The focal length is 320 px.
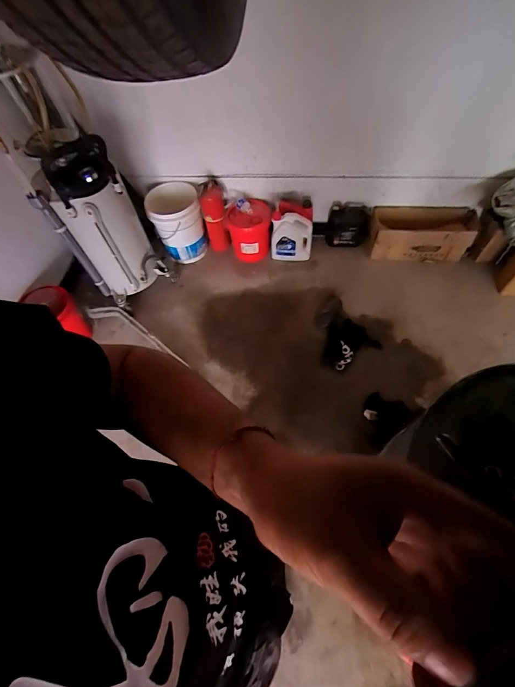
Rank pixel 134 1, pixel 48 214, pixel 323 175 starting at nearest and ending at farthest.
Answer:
pixel 134 1, pixel 48 214, pixel 323 175

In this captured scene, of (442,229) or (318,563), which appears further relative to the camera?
(442,229)

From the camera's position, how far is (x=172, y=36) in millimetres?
290

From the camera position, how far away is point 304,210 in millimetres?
1875

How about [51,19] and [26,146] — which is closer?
[51,19]

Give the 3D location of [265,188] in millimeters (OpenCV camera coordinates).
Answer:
(50, -881, 1887)

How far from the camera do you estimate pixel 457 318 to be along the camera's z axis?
1.825m

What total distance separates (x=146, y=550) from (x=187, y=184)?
191.0 cm

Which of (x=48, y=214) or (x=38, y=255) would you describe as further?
(x=38, y=255)

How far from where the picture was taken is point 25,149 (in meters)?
1.231

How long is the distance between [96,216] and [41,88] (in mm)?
413

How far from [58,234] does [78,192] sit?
0.273 meters

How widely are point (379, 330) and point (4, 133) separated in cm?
179.8

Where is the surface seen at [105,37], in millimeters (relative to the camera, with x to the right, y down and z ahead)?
(-124, -249, 281)

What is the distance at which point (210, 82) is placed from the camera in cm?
110.4

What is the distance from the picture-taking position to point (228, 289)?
6.470 ft

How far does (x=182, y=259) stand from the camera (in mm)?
1959

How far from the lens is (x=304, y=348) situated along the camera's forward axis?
169.6 centimetres

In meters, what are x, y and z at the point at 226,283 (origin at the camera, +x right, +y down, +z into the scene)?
(-0.185, -0.354, 1.962)

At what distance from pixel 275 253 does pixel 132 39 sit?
1.691 m

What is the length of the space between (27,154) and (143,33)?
4.247ft

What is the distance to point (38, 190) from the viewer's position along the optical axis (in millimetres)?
1270

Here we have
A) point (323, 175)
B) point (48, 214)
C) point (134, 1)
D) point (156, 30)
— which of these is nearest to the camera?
point (134, 1)
